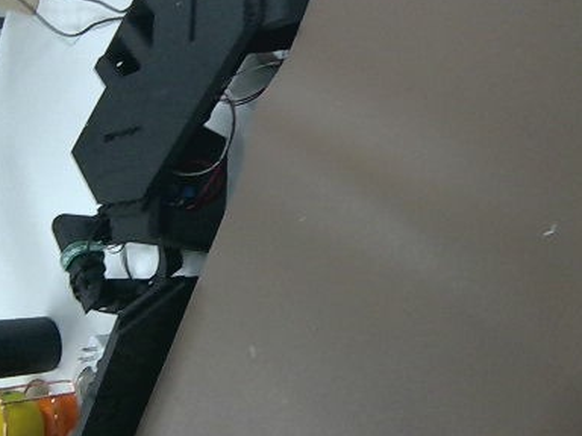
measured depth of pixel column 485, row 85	38.0 centimetres
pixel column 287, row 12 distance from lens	47.1 centimetres
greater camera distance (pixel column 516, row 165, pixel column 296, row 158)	pixel column 296, row 158
